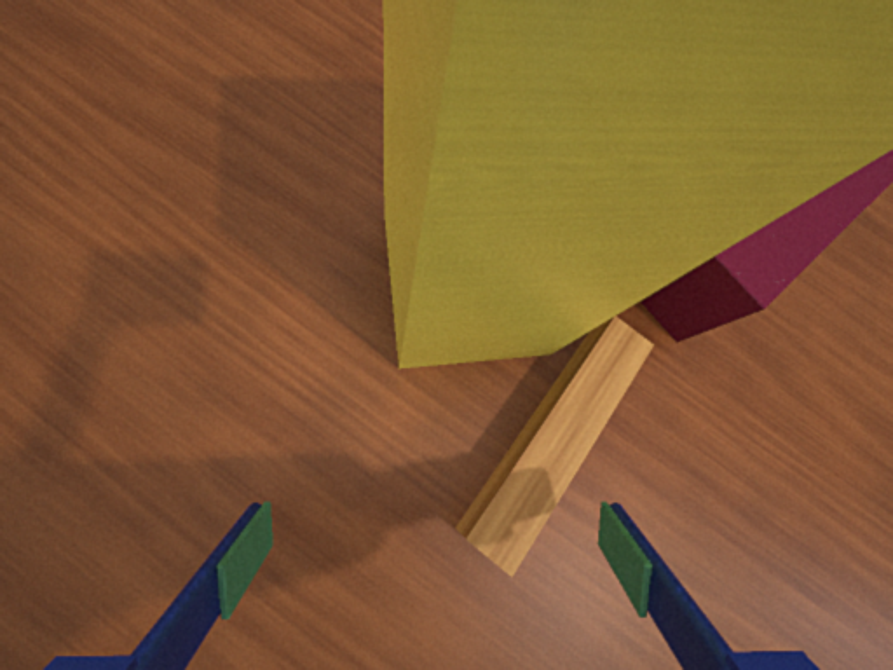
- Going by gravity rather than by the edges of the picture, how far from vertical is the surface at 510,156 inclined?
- Approx. 0°
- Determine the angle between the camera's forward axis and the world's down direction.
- Approx. 18°
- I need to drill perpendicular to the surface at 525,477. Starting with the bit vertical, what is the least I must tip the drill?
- Approx. 0°
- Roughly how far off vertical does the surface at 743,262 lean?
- Approx. 90°
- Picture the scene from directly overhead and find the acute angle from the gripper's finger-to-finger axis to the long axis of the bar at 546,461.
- Approx. 52°
